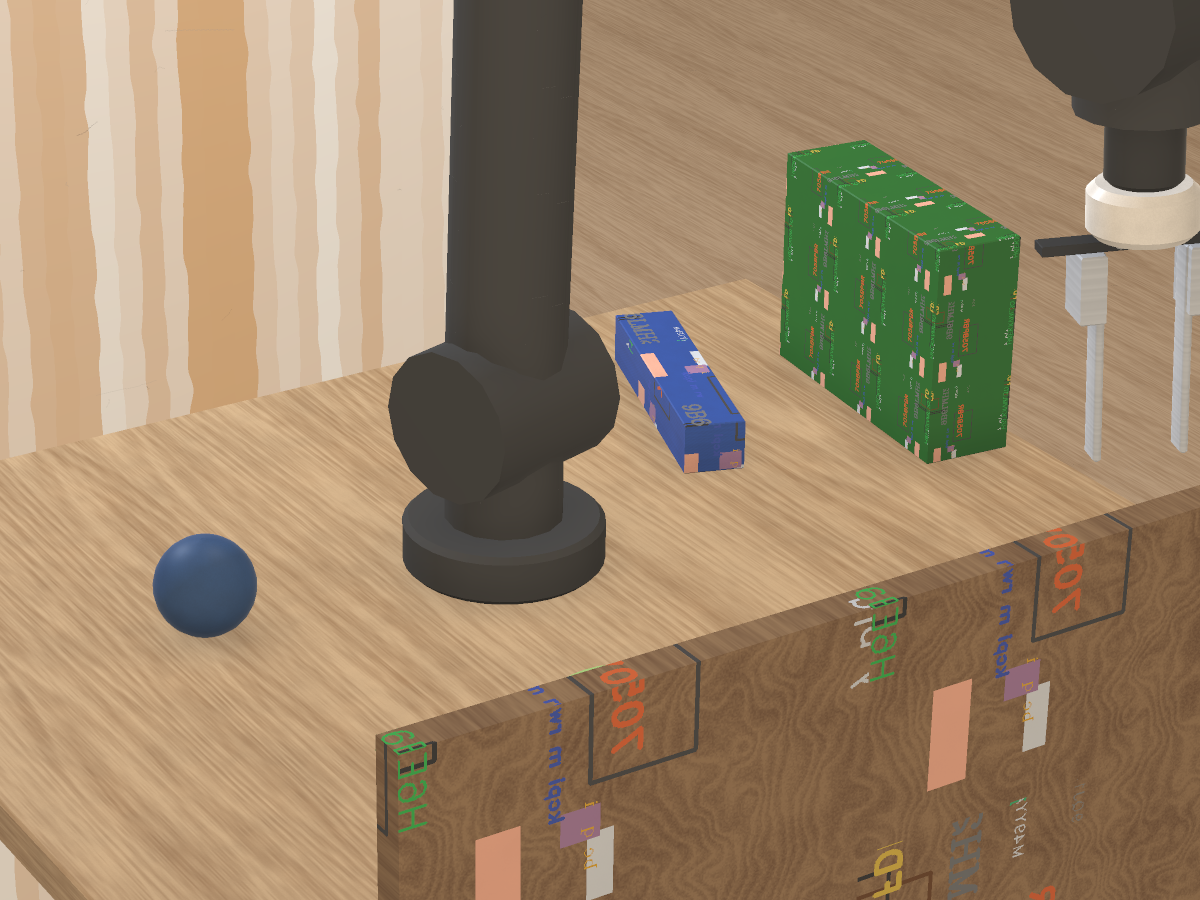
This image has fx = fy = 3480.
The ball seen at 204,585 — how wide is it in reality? 7 cm.
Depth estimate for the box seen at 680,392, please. 250 cm.
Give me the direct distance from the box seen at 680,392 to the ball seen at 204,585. 45 cm.
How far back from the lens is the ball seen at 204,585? 220 cm.
